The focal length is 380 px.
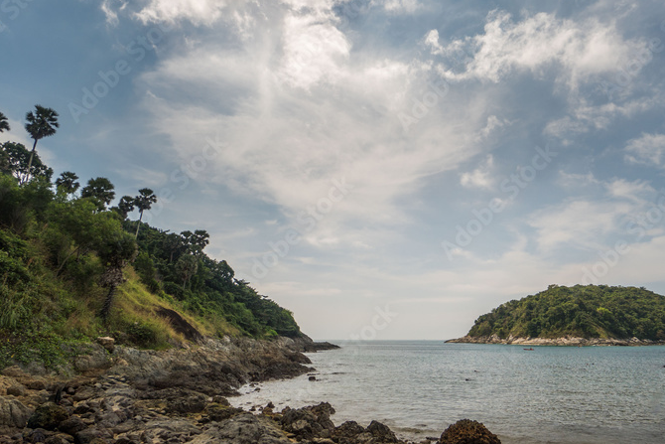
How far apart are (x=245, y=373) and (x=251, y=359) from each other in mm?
10805

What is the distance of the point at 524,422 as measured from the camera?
18.7 m

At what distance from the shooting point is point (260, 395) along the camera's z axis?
98.8ft

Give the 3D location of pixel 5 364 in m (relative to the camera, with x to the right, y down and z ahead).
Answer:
(-14.20, 6.41, 19.17)

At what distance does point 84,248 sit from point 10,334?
18.2 meters

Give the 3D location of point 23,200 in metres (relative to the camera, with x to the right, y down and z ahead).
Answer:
(-24.06, -1.58, 34.58)

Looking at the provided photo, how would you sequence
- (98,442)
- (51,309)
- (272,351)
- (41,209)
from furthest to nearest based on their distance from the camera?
(272,351) > (41,209) > (51,309) > (98,442)

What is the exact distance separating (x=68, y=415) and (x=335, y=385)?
25334 millimetres

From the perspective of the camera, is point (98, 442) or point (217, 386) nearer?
point (98, 442)

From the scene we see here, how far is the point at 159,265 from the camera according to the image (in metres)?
68.3

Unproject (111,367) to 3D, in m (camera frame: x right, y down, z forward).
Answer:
(-13.93, 9.55, 26.94)

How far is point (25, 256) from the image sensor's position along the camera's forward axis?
90.8ft

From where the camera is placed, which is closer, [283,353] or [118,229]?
[118,229]

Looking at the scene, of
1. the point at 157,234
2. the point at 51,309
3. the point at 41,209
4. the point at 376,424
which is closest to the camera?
the point at 376,424

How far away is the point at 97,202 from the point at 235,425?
1713 inches

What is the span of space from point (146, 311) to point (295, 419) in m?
30.9

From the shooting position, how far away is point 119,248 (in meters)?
35.9

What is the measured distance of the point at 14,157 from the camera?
7329cm

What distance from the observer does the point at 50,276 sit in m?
32.9

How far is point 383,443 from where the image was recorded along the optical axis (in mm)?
14630

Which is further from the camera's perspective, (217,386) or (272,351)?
(272,351)

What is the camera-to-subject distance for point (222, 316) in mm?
71694

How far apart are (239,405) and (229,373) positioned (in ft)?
44.2
